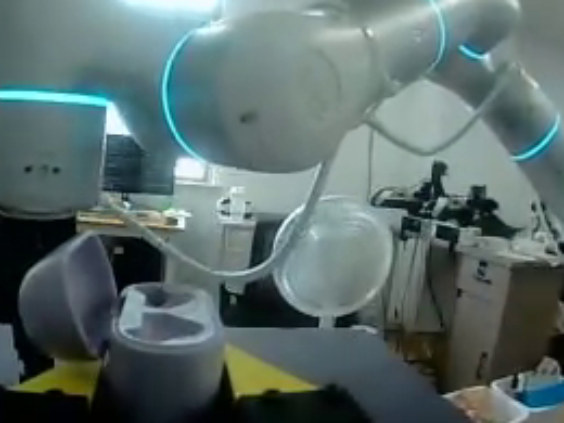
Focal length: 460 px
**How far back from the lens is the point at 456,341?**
194.6 centimeters.

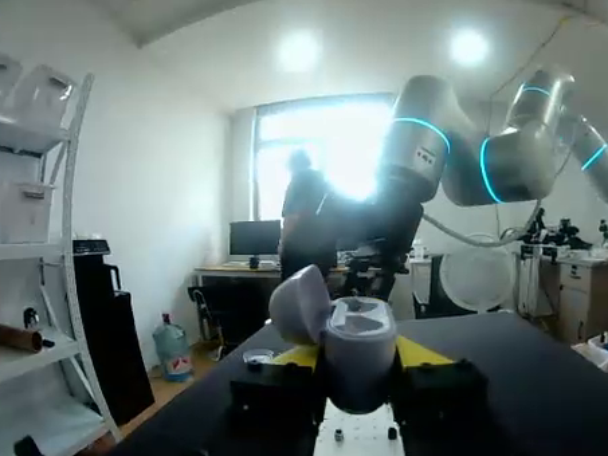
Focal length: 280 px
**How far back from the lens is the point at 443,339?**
50.9 centimeters.

